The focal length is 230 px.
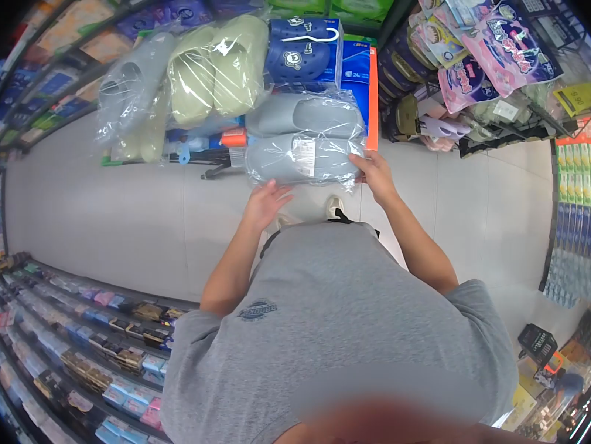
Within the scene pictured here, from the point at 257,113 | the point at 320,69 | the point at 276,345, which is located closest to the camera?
the point at 276,345

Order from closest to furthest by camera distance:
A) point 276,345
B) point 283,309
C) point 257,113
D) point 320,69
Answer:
point 276,345
point 283,309
point 320,69
point 257,113

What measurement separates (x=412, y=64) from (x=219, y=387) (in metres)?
1.108

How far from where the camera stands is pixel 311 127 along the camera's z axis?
46.6 centimetres

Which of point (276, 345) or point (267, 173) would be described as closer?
point (276, 345)

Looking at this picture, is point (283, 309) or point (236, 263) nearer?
point (283, 309)

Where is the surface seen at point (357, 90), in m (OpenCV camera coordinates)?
(0.155, -0.336, 0.496)

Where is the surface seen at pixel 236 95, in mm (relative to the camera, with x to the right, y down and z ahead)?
(-109, -235, 369)

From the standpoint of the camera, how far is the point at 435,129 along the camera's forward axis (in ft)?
2.899

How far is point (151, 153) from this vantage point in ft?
1.597

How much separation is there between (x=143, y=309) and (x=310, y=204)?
1407 mm

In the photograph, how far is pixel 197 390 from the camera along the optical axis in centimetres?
16.6

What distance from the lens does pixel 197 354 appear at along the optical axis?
0.211m

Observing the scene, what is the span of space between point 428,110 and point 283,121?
2.683 feet

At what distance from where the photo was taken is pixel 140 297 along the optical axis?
1499mm

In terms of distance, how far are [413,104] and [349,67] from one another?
0.609 m

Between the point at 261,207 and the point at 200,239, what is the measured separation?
1.195 metres

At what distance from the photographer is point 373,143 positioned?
1.944ft

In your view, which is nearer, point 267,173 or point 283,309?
point 283,309

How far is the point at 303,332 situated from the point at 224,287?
262 millimetres

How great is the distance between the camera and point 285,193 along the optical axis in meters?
0.555

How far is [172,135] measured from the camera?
565 millimetres

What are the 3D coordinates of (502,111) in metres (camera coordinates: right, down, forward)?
(0.636, -0.357, 0.421)
